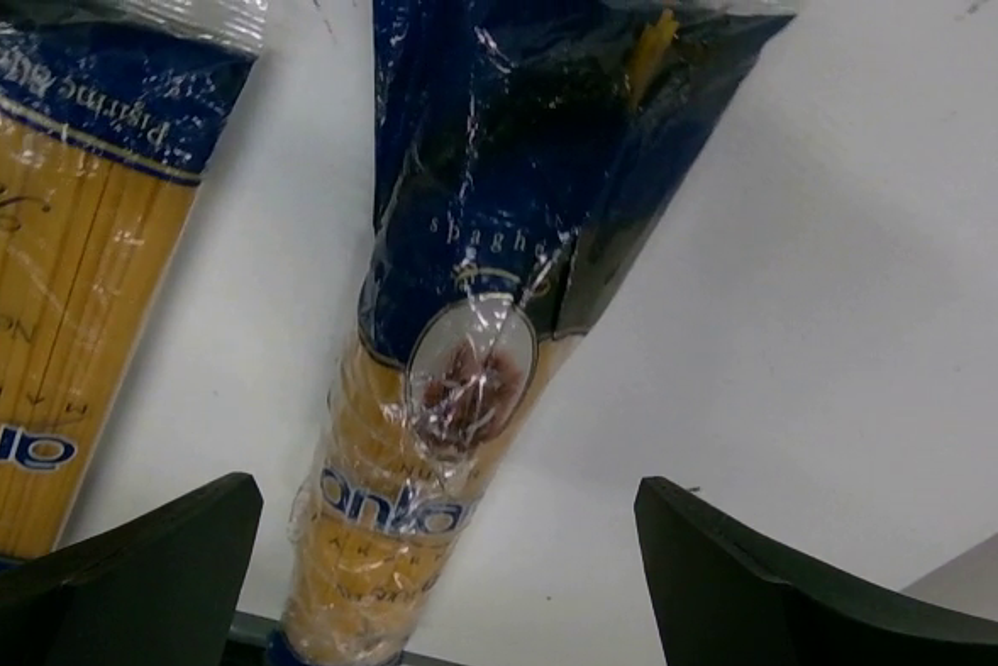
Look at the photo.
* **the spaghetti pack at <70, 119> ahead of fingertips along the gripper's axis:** 53mm
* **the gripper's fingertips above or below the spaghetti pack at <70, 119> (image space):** below
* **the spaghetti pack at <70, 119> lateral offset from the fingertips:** left by 79mm
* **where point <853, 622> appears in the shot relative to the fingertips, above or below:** below
